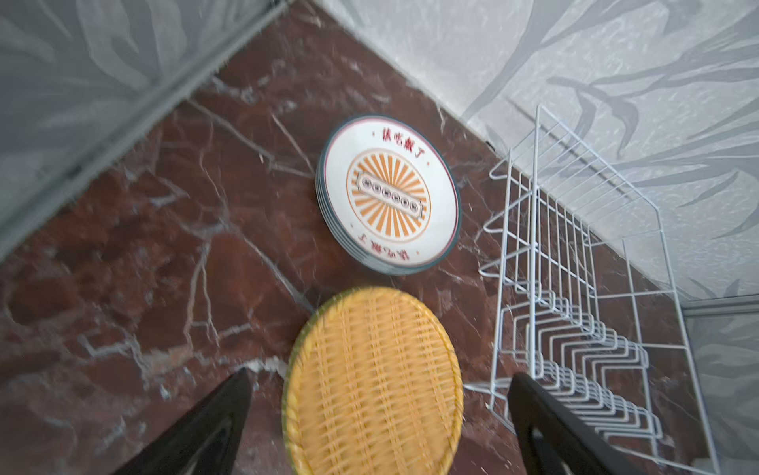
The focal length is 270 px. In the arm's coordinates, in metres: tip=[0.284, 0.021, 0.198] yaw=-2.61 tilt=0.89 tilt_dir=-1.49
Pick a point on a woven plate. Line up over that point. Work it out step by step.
Woven plate: pixel (372, 399)
Spot straight below the gripper: (282, 349)
Gap right in the picture ≈ 0.082 m
Gap up in the picture ≈ -0.044 m
Picture right, in the arm's axes = (cos(yaw), sin(yaw)) = (cos(-2.61), sin(-2.61)) = (-0.862, -0.507)
Picture up, in the arm's axes = (-sin(yaw), cos(yaw)) = (0.507, -0.862)
Move = gap right × picture right + gap up × picture up = 0.082 × (-0.862, -0.507) + (-0.044) × (0.507, -0.862) = (-0.093, -0.004) m
Target = tip + move = (0.284, 0.021) + (-0.093, -0.004) = (0.191, 0.017) m
Length of the move = √((-0.093)² + (-0.004)²) = 0.093 m
Lined up already (within 0.02 m)? 0.093 ≥ 0.02, so no
